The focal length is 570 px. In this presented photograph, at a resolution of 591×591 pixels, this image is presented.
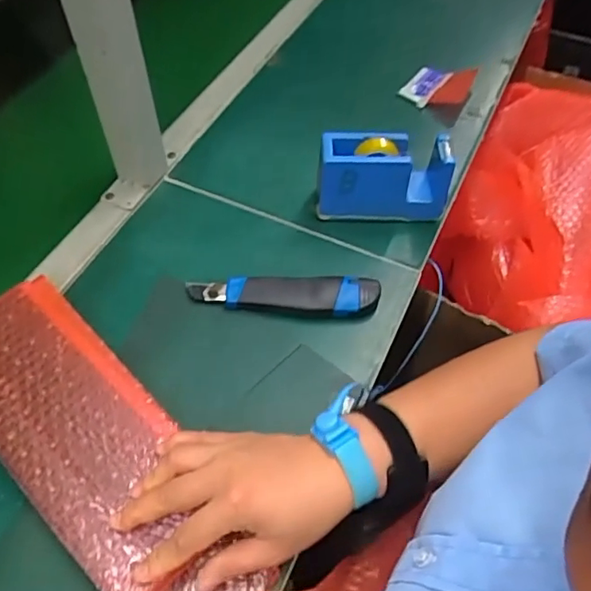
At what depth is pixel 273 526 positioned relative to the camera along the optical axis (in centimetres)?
37.1

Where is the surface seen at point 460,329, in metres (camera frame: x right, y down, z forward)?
(0.214, 0.044, 0.741)

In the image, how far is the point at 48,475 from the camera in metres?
0.42

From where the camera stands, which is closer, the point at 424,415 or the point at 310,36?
the point at 424,415

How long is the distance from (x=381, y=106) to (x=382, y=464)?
2.887 ft

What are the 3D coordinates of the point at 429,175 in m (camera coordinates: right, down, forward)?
(0.142, -0.127, 0.607)

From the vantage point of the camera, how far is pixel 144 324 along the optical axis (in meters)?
0.53

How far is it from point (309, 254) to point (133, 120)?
0.23 m

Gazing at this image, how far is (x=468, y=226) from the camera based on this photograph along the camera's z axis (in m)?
0.84

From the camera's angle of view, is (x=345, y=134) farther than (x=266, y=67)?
No

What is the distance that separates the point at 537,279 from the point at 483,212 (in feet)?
0.47

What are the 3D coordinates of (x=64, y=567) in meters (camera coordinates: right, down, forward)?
(-0.171, 0.202, 0.421)

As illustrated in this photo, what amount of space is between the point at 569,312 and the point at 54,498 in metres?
0.61

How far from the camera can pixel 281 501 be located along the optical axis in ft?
1.23

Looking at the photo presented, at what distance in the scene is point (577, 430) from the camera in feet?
1.01

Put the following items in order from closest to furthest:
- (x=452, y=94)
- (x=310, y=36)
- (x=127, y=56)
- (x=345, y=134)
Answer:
(x=127, y=56), (x=345, y=134), (x=452, y=94), (x=310, y=36)

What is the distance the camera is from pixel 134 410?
449 millimetres

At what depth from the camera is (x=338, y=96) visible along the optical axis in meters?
0.99

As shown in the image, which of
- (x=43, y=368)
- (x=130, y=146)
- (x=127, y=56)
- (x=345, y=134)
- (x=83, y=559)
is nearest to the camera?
(x=83, y=559)

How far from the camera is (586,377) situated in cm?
32.0

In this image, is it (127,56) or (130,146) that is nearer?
(127,56)

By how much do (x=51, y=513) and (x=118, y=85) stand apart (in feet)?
1.26

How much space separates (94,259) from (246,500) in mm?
308
